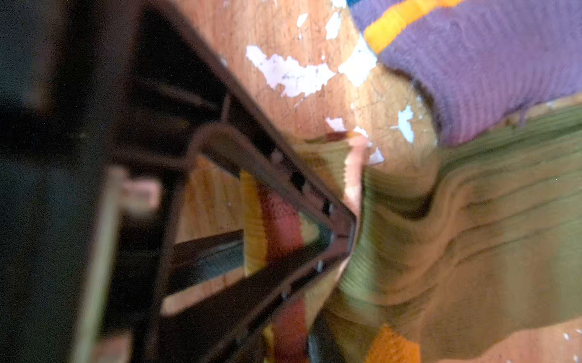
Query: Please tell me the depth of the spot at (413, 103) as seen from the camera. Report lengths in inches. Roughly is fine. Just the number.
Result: 4
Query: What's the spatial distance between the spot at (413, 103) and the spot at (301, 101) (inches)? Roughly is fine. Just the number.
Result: 2
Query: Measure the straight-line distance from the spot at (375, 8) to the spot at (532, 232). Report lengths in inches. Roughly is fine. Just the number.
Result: 4
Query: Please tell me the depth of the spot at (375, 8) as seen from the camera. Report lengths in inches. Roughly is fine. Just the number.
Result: 3
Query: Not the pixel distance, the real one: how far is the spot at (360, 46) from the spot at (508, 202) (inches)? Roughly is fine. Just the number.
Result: 4
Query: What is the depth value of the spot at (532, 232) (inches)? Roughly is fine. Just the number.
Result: 4
